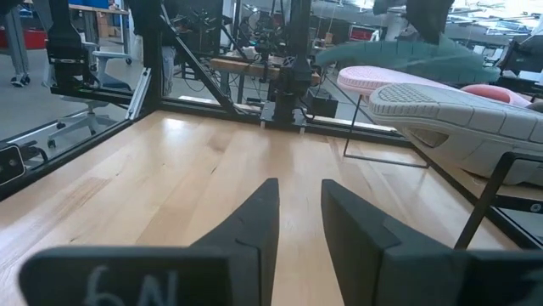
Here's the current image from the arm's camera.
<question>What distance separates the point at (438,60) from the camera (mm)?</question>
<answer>438 millimeters.</answer>
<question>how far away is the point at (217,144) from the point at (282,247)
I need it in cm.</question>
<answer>32.3 centimeters.</answer>
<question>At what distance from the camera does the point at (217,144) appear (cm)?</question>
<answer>60.3 centimeters.</answer>
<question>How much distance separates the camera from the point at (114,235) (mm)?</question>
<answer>318 millimeters.</answer>
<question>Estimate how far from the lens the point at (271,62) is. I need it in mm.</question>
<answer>764 millimeters.</answer>
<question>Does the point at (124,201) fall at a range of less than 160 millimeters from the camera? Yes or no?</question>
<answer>No.</answer>
